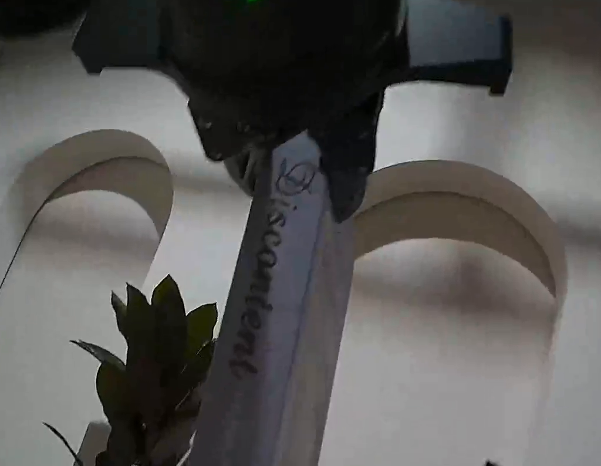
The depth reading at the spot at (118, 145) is 2.4 m.
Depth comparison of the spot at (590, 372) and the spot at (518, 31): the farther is the spot at (518, 31).
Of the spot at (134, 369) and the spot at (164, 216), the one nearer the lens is the spot at (134, 369).
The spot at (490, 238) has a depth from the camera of 1.9 m.
